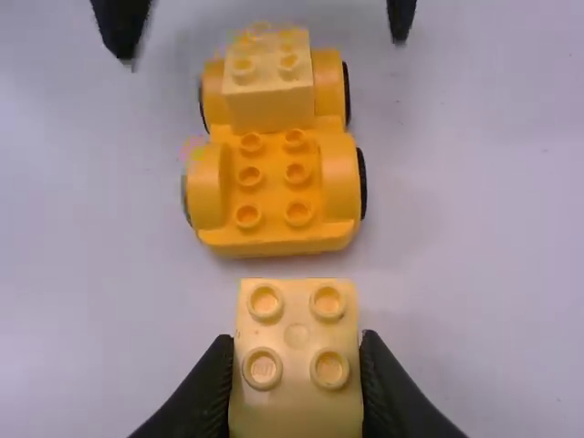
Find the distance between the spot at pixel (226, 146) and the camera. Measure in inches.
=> 5.0
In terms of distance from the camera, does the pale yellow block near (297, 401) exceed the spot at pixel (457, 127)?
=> no
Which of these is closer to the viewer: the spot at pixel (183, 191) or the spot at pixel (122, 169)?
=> spot at pixel (183, 191)
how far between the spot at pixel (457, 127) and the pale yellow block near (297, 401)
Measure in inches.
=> 5.3
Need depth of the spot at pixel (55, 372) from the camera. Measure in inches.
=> 4.6
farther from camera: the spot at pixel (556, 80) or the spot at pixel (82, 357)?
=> spot at pixel (556, 80)
